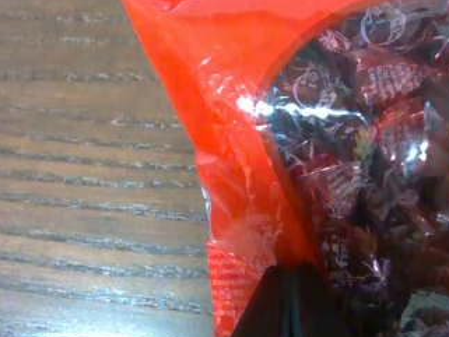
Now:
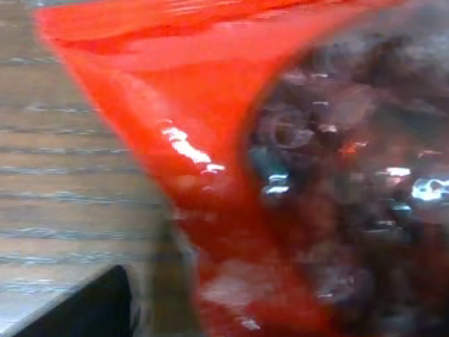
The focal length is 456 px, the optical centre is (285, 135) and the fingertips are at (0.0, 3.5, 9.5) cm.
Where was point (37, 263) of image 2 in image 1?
[112, 274]
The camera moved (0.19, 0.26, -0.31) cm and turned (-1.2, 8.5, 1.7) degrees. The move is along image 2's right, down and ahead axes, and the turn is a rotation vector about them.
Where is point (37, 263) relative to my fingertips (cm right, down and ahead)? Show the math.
Same point in image 1: (112, 274)
Lens distortion: small
With the camera's turn undone = (112, 274) rotated by (1.2, -8.5, -1.7) degrees = (35, 279)
Shift in y = 279 − 263 = 16 px
Pixels from centre = 279 − 135 = 144 px
Depth = (focal length × move down − pixels from centre × move ahead) / shift = (456 × 0.26 − 144 × (-0.31)) / 16 = (118.56 − (-44.64)) / 16 = 163.2 / 16 = 10.2 cm
Right of the camera = (x − centre x) × depth / focal length = (37 − 285) × 10.2 / 456 = -5.5 cm
Down from the camera = (y − centre y) × depth / focal length = (263 − 135) × 10.2 / 456 = 2.9 cm
From the fingertips = (right, down, depth) − fingertips = (-5.5, 2.9, 10.2) − (0.0, 3.5, 9.5) = (-5.5, -0.6, 0.7) cm
Between the fingers? no
